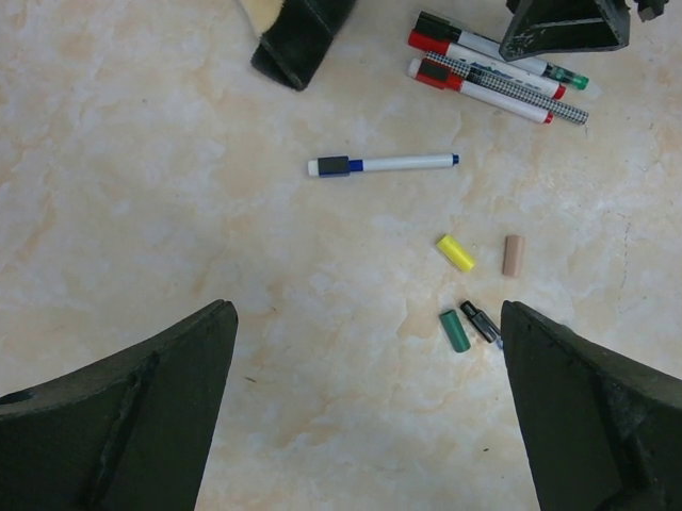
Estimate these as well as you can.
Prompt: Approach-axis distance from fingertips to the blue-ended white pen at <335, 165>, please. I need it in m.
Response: 0.186 meters

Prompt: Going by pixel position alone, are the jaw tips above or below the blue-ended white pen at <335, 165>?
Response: Below

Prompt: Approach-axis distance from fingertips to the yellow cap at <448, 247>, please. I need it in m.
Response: 0.142 meters

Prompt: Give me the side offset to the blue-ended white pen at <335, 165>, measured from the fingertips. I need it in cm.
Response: Left by 2.3 centimeters

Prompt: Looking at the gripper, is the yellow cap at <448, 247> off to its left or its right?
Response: Right

